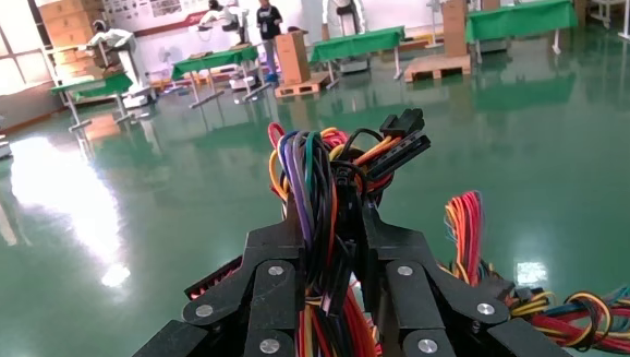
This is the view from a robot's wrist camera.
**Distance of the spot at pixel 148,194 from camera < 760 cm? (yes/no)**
Yes

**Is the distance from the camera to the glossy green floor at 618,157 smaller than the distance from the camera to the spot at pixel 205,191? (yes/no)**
Yes

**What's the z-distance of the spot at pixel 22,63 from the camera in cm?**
About 939 cm

